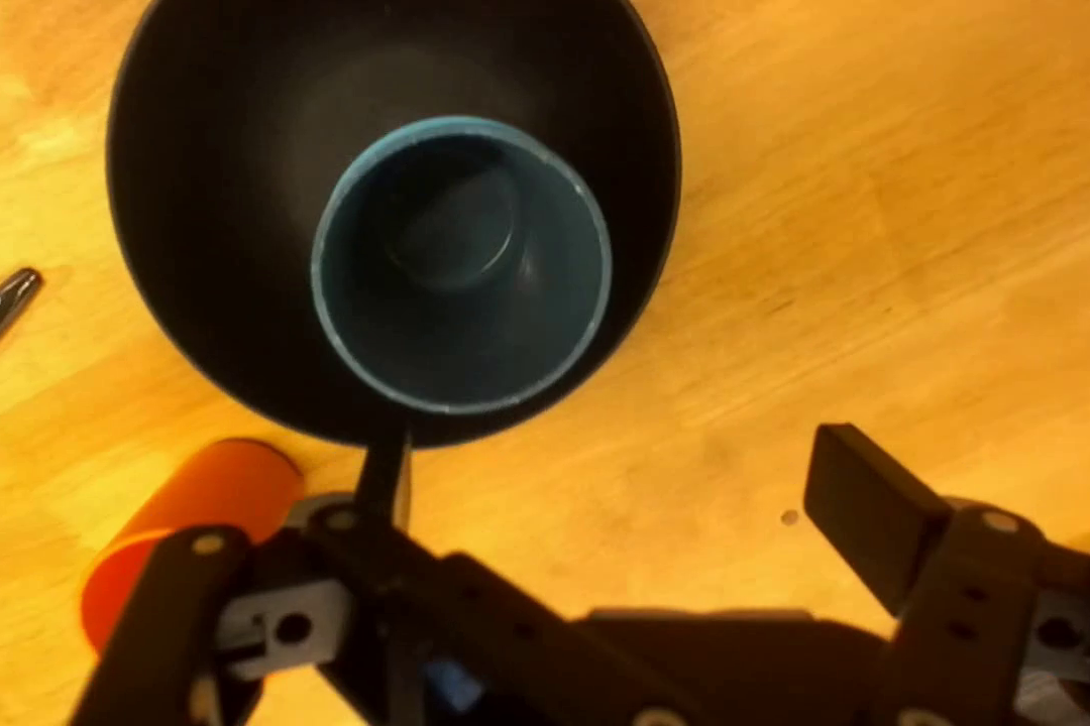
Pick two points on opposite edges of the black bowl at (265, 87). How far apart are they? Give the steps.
Actual span ≈ 16.8 cm
Opposite edges: (115, 222), (674, 222)
Apparent span = 674 - 115 = 559 px
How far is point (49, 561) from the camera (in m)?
0.341
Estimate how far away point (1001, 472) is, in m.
0.355
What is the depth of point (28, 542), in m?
0.337
